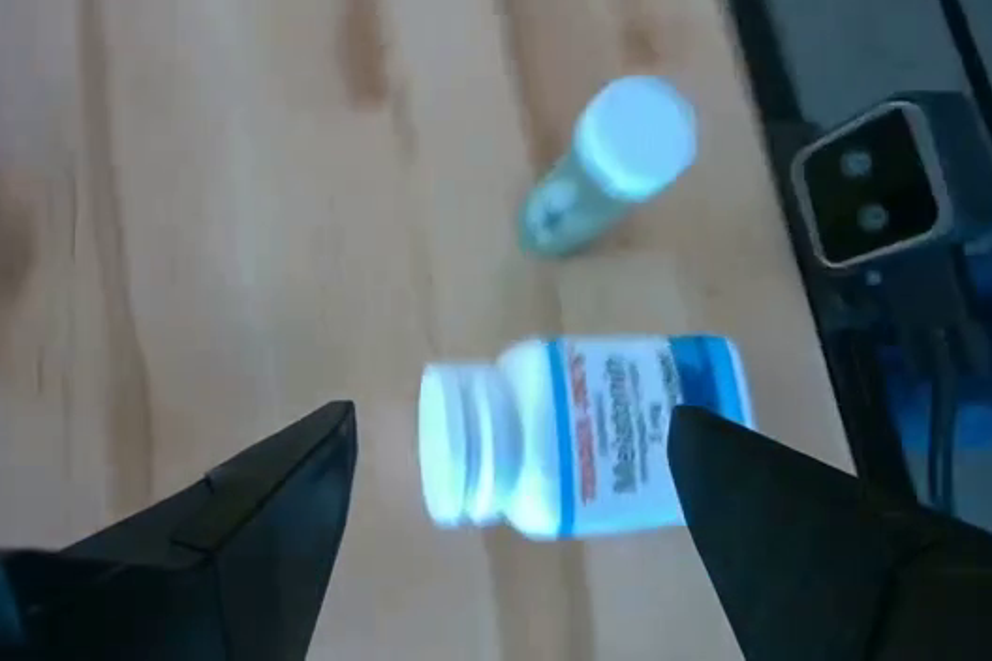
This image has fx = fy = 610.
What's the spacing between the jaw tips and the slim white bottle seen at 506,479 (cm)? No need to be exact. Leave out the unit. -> 3
